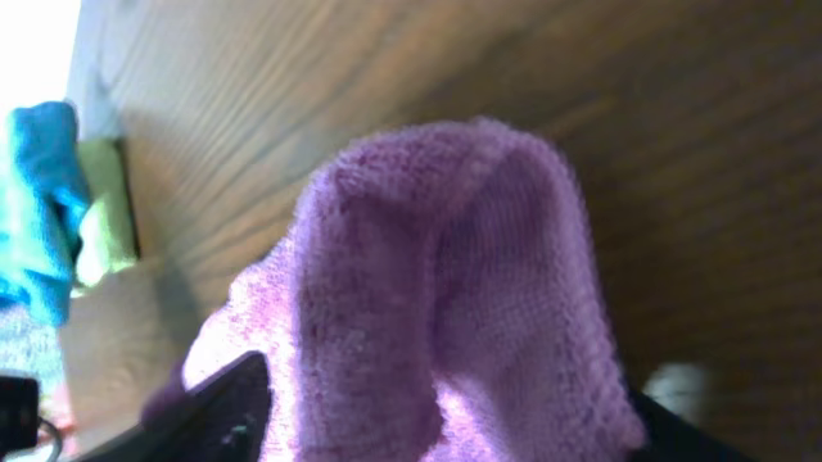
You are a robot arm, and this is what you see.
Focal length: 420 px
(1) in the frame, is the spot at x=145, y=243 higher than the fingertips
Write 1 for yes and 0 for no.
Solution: 1.
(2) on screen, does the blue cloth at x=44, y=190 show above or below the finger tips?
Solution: The blue cloth at x=44, y=190 appears above the finger tips in the photo.
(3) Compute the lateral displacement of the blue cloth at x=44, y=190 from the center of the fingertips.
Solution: Something like 10.3 in to the left.
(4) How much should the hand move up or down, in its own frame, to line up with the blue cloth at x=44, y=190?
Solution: You'd move 1.1 in down.
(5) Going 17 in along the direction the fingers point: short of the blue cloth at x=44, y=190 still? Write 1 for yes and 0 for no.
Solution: 0
